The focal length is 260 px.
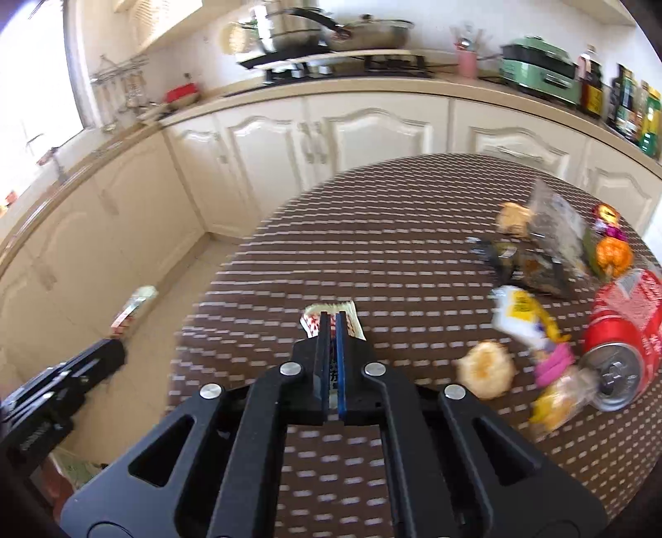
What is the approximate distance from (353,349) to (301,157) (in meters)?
0.80

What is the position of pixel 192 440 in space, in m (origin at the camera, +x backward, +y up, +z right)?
(-0.044, -0.046, -0.035)

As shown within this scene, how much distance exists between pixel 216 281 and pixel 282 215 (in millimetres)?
98

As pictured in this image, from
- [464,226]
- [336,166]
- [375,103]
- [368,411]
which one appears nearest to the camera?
[368,411]

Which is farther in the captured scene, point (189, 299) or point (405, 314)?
point (189, 299)

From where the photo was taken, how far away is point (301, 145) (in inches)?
29.98

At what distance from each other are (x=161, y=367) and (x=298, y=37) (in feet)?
4.79

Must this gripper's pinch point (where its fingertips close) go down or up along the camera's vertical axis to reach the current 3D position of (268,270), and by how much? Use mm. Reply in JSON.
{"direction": "up", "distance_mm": 24}

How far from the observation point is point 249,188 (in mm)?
999

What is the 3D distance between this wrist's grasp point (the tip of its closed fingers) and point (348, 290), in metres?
0.05

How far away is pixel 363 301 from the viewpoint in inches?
6.71

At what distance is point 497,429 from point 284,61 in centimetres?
101.8

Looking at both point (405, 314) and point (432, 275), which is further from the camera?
point (432, 275)

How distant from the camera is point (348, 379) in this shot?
0.07 m

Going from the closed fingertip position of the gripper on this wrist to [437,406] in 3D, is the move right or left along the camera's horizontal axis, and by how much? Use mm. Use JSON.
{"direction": "right", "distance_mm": 30}

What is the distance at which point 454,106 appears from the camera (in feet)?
1.63

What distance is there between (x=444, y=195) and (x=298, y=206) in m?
0.16

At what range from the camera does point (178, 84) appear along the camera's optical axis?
1305 millimetres

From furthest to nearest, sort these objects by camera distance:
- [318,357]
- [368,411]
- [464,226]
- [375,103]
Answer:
[375,103]
[464,226]
[318,357]
[368,411]

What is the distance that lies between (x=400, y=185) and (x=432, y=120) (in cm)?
41.7

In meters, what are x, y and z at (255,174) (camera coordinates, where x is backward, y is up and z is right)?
(-0.932, 0.311, -0.303)

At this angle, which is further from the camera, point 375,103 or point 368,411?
point 375,103

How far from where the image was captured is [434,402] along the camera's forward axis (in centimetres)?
6.5

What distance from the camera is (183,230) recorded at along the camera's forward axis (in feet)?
4.00

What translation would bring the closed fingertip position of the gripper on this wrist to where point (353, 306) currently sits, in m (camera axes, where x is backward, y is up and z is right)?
(-0.039, 0.002, 0.013)

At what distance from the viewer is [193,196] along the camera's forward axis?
47.56 inches

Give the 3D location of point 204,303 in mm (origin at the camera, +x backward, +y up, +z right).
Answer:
(-186, -39, -104)
